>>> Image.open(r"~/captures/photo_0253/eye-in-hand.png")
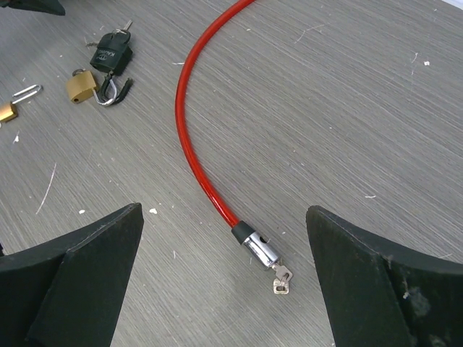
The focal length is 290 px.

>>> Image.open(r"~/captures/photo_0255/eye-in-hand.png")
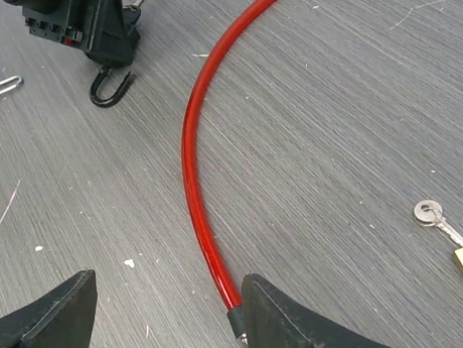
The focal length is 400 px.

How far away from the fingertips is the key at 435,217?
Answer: approx 24.2 centimeters
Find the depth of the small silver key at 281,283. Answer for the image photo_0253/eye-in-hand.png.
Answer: Somewhere near 31.2 centimeters.
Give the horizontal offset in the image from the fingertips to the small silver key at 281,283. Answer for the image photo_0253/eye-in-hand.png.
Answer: 6.2 centimeters to the right to line up with the small silver key at 281,283.
